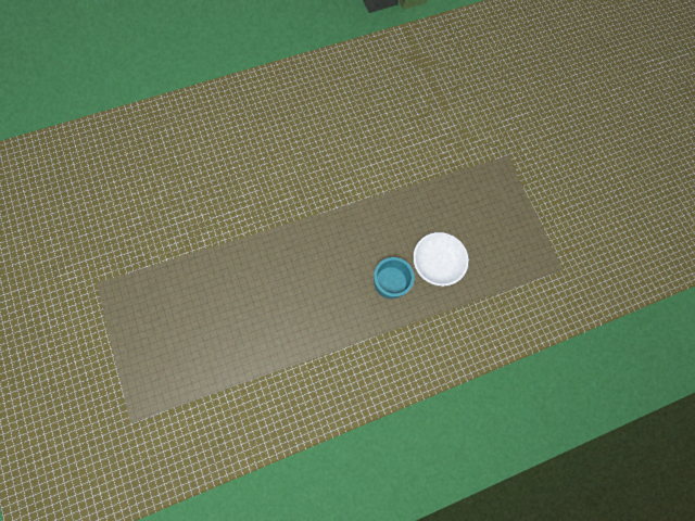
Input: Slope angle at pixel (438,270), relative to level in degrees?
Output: 2
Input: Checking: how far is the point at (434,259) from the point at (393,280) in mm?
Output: 73
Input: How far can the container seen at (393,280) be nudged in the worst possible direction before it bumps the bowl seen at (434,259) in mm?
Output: 12
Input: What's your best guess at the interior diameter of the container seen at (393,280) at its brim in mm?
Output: 49
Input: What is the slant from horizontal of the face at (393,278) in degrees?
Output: 0
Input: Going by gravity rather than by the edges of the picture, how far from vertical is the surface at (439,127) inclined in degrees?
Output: 90
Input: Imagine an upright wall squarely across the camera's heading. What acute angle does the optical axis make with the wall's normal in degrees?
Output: 73
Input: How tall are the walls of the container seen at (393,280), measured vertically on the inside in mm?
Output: 29
